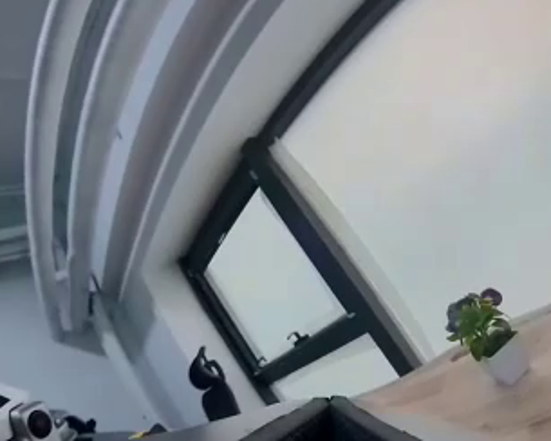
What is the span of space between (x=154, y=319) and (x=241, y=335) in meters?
0.536

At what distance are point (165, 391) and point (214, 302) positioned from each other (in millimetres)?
844

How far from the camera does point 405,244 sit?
2.958 feet

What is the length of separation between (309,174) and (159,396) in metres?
1.777

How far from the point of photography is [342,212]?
3.484ft

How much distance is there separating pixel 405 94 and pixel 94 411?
8.598 feet

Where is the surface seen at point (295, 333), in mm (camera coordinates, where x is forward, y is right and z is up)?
(1250, 86, -546)

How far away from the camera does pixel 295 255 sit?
118.9 cm

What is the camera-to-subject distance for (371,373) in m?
0.963

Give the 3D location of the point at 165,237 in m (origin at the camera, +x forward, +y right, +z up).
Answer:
(1.440, -0.584, -0.079)

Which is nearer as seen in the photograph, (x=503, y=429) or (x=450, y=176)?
(x=503, y=429)

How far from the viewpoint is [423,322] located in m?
0.871

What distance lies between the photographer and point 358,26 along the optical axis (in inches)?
34.64

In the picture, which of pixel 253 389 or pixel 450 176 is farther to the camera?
pixel 253 389

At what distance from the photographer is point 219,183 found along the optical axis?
136.0cm

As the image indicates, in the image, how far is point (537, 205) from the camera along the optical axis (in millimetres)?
606

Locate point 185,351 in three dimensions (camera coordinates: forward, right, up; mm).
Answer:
(1350, -505, -677)

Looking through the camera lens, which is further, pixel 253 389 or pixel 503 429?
pixel 253 389

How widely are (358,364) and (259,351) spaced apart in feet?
2.127

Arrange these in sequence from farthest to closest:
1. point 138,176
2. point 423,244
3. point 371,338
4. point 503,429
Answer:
point 138,176
point 371,338
point 423,244
point 503,429

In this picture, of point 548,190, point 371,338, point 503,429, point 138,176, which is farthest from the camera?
point 138,176

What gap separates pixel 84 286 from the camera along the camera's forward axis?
1.593 m

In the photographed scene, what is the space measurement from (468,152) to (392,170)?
10.43 inches
